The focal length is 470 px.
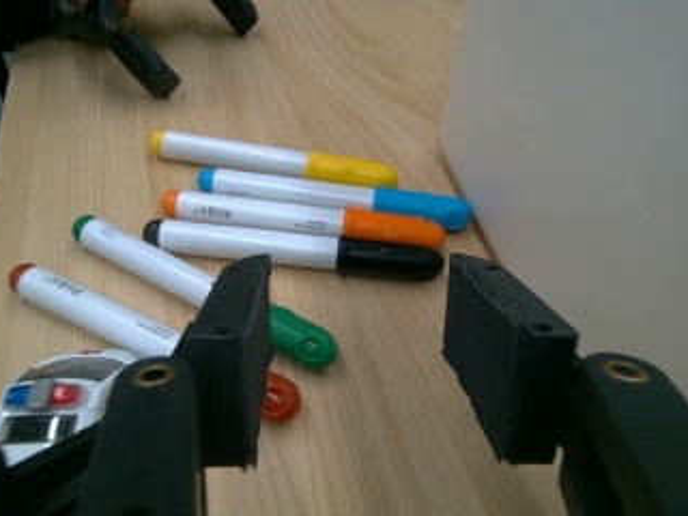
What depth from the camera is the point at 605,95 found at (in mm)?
132

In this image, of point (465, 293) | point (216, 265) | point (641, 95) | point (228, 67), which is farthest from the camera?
point (228, 67)

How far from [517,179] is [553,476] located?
0.357ft

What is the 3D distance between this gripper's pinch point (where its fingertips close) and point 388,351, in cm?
8.6

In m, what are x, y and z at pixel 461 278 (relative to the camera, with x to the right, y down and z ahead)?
(0.023, 0.004, 0.095)

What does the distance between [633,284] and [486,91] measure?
10.2 cm

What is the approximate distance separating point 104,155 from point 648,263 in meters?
0.257

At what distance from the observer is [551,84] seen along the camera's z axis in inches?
6.13

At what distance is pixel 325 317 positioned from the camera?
199mm

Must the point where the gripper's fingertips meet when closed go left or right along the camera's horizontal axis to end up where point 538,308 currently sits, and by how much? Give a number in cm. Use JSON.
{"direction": "right", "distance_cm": 3.0}

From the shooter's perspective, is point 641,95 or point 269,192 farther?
point 269,192

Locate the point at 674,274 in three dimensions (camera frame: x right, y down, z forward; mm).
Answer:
(83, 4, 122)

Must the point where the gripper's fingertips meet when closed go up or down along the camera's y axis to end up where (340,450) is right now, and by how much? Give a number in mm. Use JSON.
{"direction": "down", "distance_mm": 62}

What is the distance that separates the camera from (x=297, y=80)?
31.4cm

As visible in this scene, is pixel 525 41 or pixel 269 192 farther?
pixel 269 192

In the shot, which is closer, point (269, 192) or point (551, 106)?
point (551, 106)

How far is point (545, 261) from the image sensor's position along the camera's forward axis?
0.583 feet

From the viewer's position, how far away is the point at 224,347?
0.070m

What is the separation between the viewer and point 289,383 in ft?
0.544

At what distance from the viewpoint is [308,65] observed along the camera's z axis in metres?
0.326

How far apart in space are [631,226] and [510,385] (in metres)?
0.083

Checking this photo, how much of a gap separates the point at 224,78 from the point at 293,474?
0.839 feet

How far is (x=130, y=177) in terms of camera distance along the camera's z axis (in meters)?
0.245

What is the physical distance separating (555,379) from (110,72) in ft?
1.098

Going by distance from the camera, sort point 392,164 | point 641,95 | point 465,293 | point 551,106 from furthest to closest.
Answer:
point 392,164 → point 551,106 → point 641,95 → point 465,293

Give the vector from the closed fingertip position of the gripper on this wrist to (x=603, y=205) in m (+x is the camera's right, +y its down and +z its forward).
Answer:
(0.074, -0.022, 0.030)

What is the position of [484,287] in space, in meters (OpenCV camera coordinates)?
(0.026, 0.005, 0.088)
